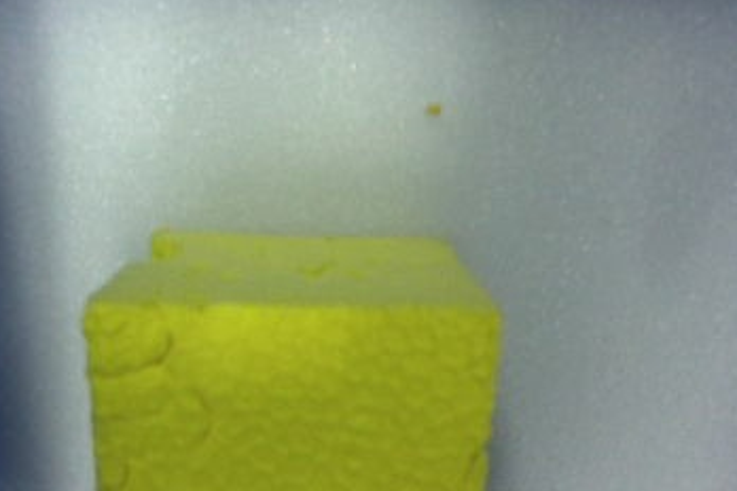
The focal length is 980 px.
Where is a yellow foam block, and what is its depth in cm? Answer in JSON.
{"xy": [295, 388], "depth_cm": 13.8}
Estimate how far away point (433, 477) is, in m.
0.138
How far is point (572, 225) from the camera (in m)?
0.195
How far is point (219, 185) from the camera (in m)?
0.196
